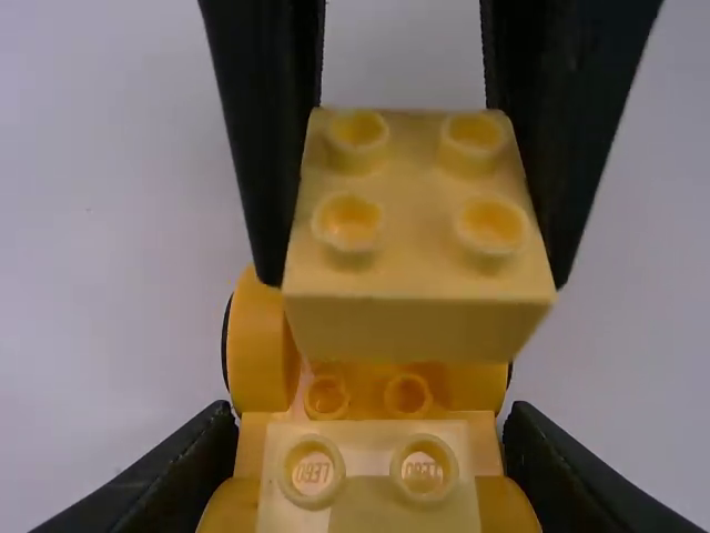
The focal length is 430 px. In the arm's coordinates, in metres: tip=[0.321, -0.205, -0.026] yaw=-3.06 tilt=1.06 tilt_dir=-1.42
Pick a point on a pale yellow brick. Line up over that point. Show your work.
Pale yellow brick: pixel (373, 493)
Going straight down, the gripper lands at: (366, 428)
Gap right in the picture ≈ 0.004 m
Gap up in the picture ≈ -0.015 m
Picture right, in the arm's axes = (cos(yaw), sin(yaw)) = (cos(-3.06), sin(-3.06)) = (-0.997, -0.082)
Picture up, in the arm's axes = (-sin(yaw), cos(yaw)) = (0.082, -0.997)
Move = gap right * picture right + gap up * picture up = 0.004 * (-0.997, -0.082) + (-0.015) * (0.082, -0.997) = (-0.005, 0.015) m
Target = tip + move = (0.321, -0.205) + (-0.005, 0.015) = (0.316, -0.190) m
Distance to move = sqrt((-0.005)^2 + 0.015^2) = 0.016 m
Lined up to begin with (within 0.02 m)? 0.016 < 0.02, so yes
